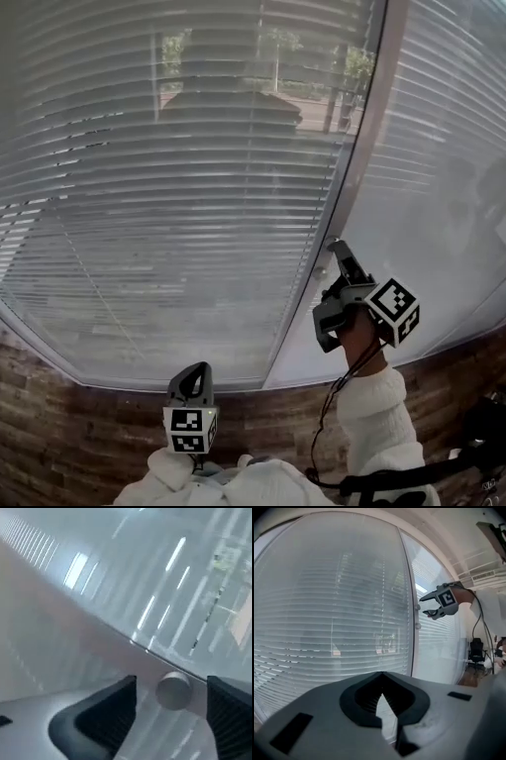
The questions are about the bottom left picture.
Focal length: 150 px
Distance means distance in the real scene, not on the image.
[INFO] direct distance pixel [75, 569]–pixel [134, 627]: 13.0 cm.
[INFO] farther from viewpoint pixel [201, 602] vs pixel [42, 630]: Pixel [42, 630].
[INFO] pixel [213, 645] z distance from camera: 13.3 cm.
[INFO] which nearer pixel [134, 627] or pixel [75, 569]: Pixel [134, 627].
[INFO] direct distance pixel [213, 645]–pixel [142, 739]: 15.0 cm.
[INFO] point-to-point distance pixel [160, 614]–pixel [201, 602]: 4.6 cm.
